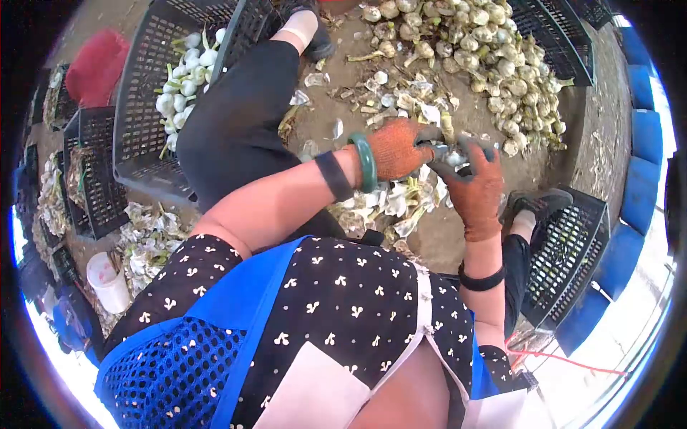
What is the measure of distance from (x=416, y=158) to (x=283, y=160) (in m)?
0.17

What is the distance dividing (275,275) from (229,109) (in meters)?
0.23

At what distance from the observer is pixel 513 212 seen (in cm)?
58.7

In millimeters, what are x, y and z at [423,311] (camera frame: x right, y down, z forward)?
(67, 93, 170)

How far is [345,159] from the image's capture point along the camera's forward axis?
231mm

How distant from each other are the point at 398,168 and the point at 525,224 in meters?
0.56

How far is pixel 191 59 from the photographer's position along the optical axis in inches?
13.57

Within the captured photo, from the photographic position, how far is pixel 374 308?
0.493 feet

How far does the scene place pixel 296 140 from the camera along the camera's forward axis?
1.704ft

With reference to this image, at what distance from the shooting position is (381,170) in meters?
0.23

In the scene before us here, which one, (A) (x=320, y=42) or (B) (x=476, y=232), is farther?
(A) (x=320, y=42)

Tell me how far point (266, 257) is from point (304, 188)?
8.7cm

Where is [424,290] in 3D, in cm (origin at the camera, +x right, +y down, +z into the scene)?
(7.2, 7.9, 18.9)

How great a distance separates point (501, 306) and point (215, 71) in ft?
1.86

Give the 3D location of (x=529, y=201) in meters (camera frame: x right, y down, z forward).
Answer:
(0.572, -0.018, 0.518)

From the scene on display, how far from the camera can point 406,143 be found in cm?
23.0

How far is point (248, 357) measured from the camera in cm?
9.4

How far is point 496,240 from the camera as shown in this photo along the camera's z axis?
25.9 centimetres

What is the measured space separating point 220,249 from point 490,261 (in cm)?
33.5

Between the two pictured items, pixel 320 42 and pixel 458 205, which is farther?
pixel 320 42
